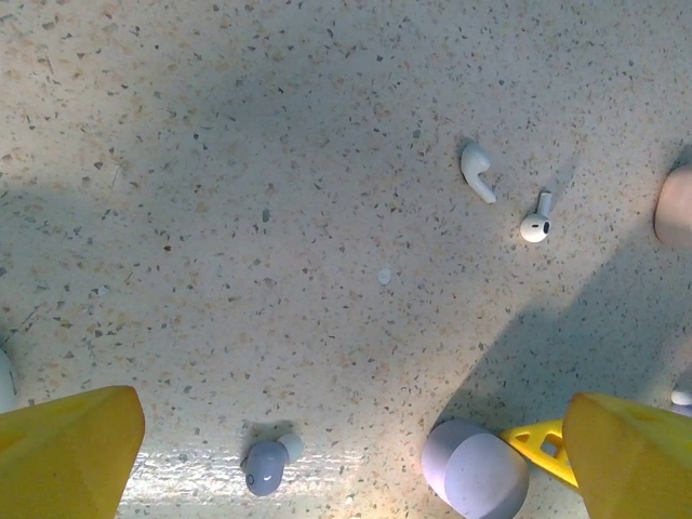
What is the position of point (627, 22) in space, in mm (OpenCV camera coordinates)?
(178, -150, 263)

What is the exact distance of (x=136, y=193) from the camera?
0.521 feet

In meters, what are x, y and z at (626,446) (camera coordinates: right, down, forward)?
(0.049, 0.033, 0.072)

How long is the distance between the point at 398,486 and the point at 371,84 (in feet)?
0.650

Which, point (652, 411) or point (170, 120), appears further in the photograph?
point (170, 120)

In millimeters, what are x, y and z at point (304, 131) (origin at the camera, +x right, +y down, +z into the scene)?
(-18, -56, 184)

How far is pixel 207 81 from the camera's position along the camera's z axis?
16.7 cm

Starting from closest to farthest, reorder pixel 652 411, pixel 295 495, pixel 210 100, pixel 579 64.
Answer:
1. pixel 652 411
2. pixel 210 100
3. pixel 295 495
4. pixel 579 64

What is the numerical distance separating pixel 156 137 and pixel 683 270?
1.154 feet

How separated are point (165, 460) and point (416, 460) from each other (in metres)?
0.122

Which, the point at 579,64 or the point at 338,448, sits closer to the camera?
the point at 338,448

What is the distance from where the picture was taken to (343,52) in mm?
189

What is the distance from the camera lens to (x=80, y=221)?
0.499 feet

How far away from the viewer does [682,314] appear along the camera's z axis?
304 millimetres

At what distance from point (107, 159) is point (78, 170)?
10 millimetres

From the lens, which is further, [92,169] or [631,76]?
[631,76]

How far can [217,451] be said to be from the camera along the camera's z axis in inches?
6.94

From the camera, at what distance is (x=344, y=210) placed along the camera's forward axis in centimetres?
19.3

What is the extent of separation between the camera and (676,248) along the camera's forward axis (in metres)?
0.283

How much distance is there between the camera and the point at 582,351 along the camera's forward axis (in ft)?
0.862

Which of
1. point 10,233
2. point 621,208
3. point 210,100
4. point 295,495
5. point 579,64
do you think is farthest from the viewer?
point 621,208

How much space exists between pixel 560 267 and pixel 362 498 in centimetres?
17.1

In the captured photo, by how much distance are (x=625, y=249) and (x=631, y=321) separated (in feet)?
0.164
